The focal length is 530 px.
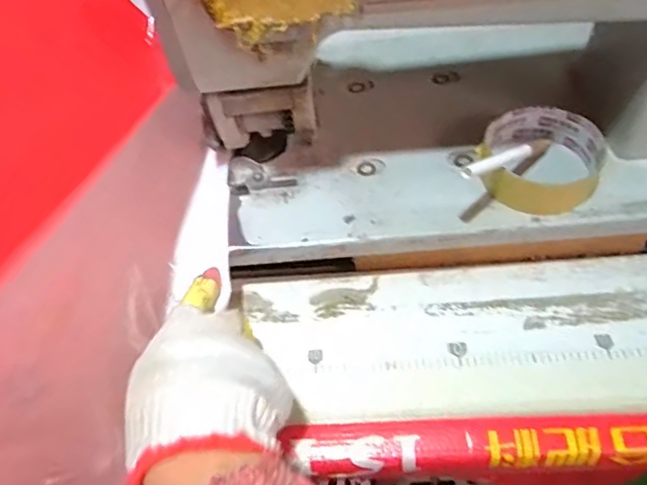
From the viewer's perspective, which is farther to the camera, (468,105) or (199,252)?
(468,105)

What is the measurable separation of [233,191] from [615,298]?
294 millimetres

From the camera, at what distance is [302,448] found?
13.33 inches

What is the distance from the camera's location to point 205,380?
268 millimetres

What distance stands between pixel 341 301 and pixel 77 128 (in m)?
0.217

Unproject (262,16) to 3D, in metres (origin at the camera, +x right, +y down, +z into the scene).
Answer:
(-0.033, -0.122, 0.284)

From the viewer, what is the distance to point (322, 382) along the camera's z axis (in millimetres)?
365

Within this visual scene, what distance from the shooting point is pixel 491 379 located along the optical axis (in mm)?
355

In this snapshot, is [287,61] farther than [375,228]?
No

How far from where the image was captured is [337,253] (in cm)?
38.0

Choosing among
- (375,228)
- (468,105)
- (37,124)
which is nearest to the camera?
(37,124)

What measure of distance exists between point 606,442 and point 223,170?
32.3 cm

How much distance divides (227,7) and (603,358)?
1.068ft

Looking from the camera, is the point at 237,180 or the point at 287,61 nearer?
the point at 287,61

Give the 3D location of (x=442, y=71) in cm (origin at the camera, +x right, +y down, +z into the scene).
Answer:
(10.6, -15.3, 47.1)

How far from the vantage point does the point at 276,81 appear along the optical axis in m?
0.344

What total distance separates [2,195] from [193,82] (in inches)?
5.09

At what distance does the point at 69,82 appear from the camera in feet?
1.096

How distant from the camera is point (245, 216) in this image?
39.1cm

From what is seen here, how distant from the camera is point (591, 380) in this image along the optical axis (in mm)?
349

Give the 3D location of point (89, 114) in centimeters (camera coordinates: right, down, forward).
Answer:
(-15.0, -8.2, 33.7)

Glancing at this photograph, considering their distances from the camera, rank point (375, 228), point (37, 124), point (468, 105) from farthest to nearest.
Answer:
point (468, 105) > point (375, 228) > point (37, 124)

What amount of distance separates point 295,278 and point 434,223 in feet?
0.385
